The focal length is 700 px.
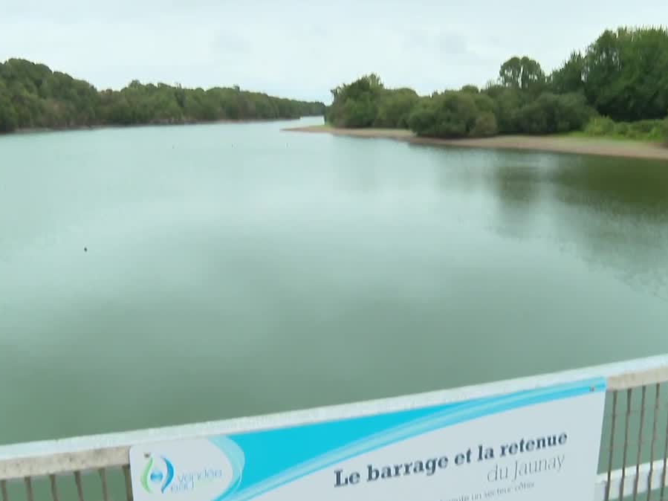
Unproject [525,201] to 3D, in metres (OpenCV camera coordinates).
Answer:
(5.39, -1.39, 19.57)

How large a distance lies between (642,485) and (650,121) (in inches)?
1593

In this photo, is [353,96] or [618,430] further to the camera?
[353,96]

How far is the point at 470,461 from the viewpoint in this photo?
1.73 meters

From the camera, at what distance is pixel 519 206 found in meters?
18.7

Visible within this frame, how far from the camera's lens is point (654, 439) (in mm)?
1964

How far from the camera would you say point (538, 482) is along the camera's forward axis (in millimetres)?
1828

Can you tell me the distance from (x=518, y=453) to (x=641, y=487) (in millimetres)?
803

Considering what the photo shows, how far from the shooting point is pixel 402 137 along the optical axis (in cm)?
5216

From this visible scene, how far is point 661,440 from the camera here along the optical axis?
16.2 ft

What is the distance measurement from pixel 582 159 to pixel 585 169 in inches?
187

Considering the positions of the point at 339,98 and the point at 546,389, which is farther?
the point at 339,98

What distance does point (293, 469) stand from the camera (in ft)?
5.22

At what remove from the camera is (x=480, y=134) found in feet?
147

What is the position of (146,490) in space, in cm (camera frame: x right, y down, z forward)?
(-42, 53, 155)

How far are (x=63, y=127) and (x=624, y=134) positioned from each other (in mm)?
63235

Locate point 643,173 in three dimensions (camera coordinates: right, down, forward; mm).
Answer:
(11435, -2839, 25720)

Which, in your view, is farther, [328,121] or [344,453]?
[328,121]

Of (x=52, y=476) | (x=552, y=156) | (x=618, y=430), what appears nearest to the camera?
(x=52, y=476)

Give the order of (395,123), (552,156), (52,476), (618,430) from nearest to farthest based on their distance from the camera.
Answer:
(52,476), (618,430), (552,156), (395,123)

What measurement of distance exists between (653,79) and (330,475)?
45332 mm

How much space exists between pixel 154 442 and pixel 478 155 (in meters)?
34.9

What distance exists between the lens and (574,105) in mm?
41615
